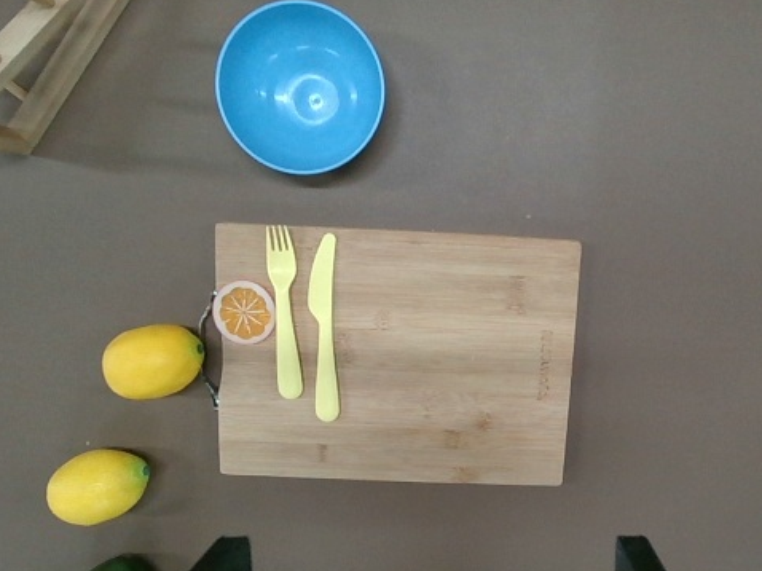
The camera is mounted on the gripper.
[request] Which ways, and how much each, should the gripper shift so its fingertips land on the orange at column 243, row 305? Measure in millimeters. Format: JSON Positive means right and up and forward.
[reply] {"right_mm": -198, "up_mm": 38, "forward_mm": 396}
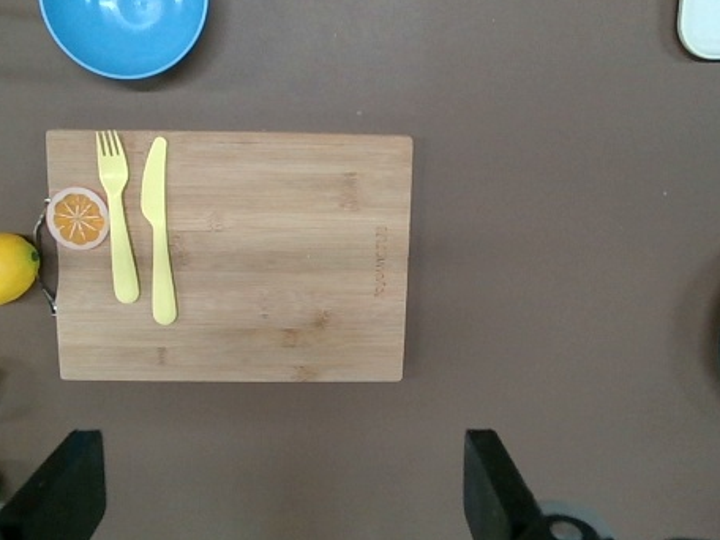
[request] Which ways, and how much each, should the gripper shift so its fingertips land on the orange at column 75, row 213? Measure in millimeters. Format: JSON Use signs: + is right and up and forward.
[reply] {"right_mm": -215, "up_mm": 27, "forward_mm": 390}
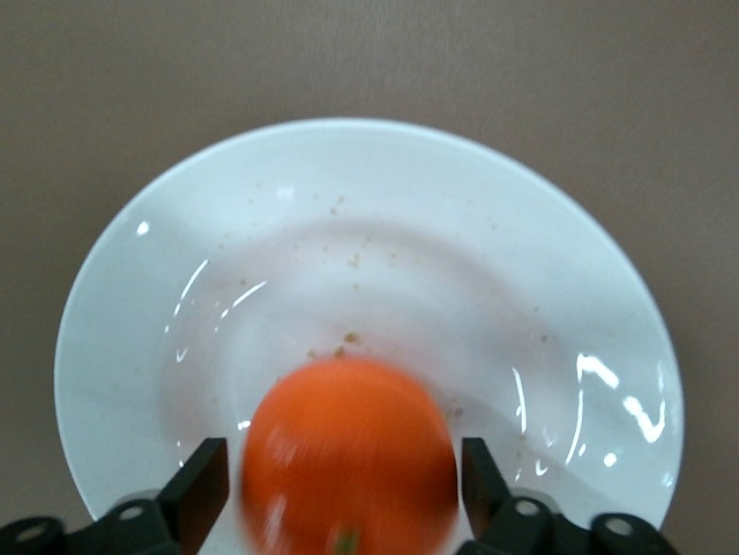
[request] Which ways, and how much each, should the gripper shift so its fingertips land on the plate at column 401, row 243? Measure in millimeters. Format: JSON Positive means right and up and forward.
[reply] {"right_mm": 21, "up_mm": 76, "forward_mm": 11}
